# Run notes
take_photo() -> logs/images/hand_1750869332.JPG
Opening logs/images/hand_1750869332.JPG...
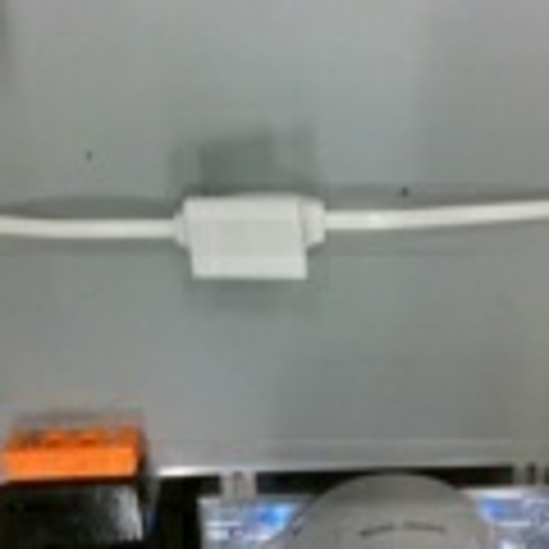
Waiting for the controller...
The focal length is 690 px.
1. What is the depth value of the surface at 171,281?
Maybe 28.9 cm.
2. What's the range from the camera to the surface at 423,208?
Close to 27.6 cm.
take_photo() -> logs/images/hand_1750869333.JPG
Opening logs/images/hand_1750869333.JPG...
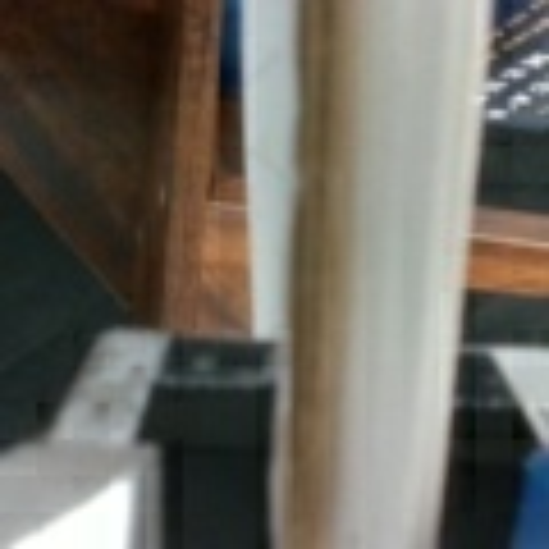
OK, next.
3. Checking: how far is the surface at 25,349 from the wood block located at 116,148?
Roughly 33.3 cm.
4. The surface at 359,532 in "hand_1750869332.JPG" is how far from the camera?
41.8 cm.
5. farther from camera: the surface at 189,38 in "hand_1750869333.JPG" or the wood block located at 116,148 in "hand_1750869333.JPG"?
It would be the wood block located at 116,148 in "hand_1750869333.JPG".
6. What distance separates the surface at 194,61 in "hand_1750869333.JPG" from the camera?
Its depth is about 23.0 cm.
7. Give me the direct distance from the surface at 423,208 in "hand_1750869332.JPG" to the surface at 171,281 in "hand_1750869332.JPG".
Roughly 10.7 cm.
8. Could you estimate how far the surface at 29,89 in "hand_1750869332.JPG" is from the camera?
About 26.1 cm.
